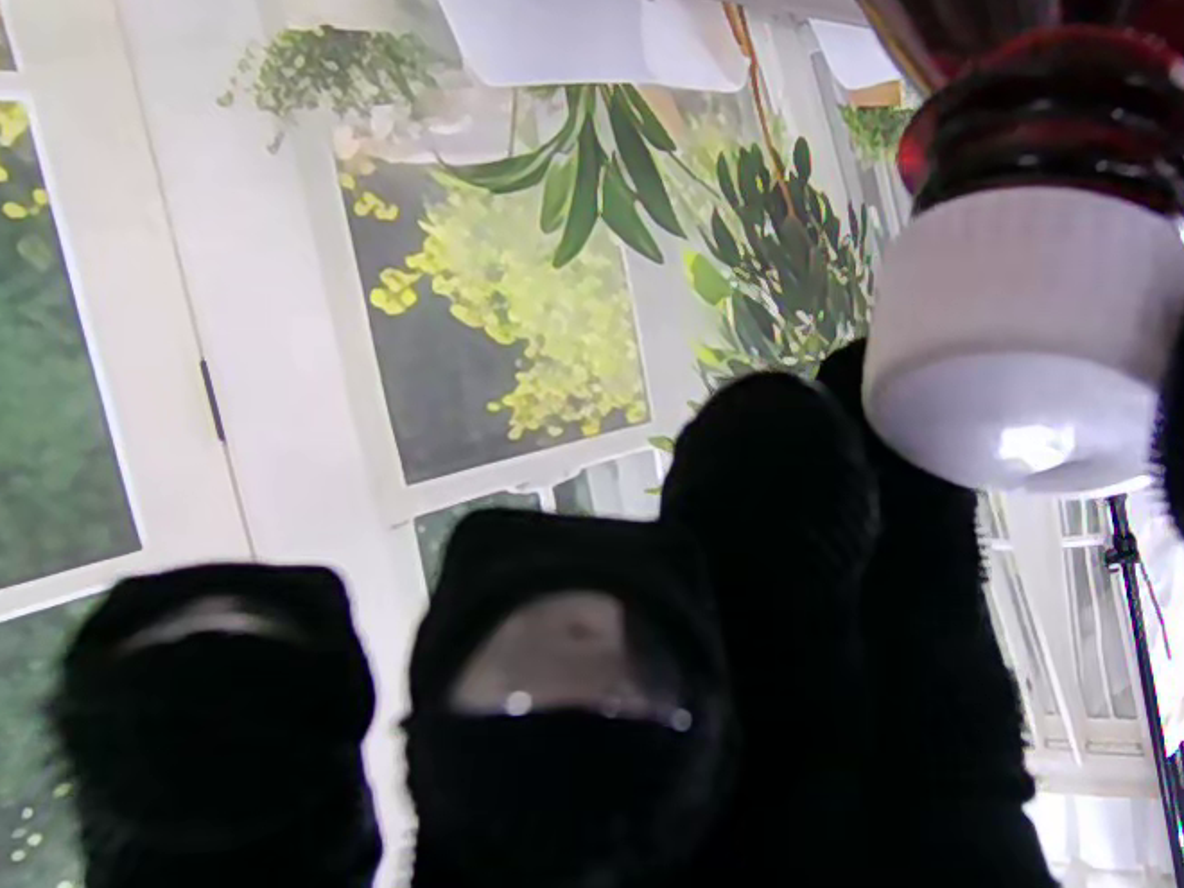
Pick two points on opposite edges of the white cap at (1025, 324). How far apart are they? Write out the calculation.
Actual size ≈ 2.8 cm
Opposite edges: (977, 487), (1066, 189)
Size in the image = √((1066 - 977)² + (487 - 189)²) = 311 px
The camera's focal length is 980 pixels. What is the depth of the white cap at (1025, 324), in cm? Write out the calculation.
Depth = focal length × actual size / size in the image = 980 × 2.8 / 311 = 8.8 cm
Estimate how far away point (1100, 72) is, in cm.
8.9
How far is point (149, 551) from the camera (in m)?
0.440
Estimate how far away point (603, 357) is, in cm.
65.2
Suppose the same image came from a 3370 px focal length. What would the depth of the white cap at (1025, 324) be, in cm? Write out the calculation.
Depth = focal length × actual size / size in the image = 3370 × 2.8 / 311 = 30.3 cm
